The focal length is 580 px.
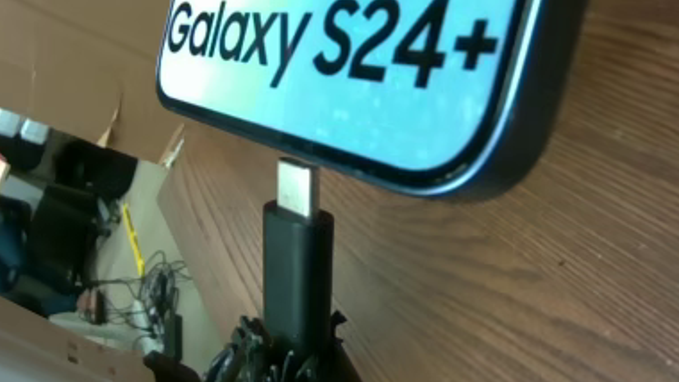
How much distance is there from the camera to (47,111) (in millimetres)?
794

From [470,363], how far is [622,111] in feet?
0.599

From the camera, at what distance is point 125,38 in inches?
31.71

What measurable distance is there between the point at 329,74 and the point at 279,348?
1.69 inches

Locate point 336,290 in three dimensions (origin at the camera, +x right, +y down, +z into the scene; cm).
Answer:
(-0.3, 8.5, 50.8)

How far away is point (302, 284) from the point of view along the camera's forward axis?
8.4 centimetres

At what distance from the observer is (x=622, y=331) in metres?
0.319

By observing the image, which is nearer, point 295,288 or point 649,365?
point 295,288

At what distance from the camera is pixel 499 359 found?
14.58 inches

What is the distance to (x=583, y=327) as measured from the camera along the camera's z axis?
0.335 meters

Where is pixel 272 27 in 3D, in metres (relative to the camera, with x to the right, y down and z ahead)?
(-0.009, -0.022, 0.075)

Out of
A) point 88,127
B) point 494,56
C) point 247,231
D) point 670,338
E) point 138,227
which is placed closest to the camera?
point 494,56

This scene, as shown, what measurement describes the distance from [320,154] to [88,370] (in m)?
0.320

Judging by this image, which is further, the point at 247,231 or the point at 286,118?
the point at 247,231

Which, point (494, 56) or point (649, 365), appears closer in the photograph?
point (494, 56)

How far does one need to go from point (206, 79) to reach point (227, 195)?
2.127 ft

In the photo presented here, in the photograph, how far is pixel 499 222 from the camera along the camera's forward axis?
0.399 meters

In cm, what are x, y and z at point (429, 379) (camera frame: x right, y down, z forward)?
(6.1, 12.7, 40.6)

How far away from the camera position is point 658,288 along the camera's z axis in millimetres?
311

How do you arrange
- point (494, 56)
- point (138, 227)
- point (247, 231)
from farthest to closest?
point (138, 227)
point (247, 231)
point (494, 56)

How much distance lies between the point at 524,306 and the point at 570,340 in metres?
0.036

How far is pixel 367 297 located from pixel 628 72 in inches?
9.88

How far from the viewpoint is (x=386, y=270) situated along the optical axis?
0.468m
